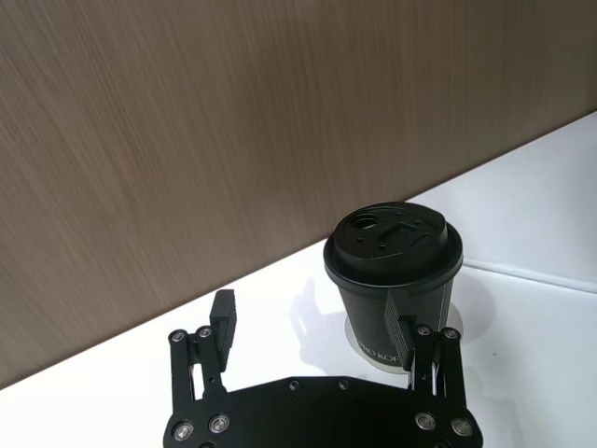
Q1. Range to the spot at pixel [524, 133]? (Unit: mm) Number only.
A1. 543

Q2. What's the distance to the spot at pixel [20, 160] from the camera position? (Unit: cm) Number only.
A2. 28.0

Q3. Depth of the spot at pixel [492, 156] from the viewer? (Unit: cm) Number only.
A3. 53.1

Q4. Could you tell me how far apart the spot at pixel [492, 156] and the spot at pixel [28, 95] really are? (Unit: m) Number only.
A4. 0.550

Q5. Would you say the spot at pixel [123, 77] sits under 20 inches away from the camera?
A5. yes

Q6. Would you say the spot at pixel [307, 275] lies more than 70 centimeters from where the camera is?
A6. no

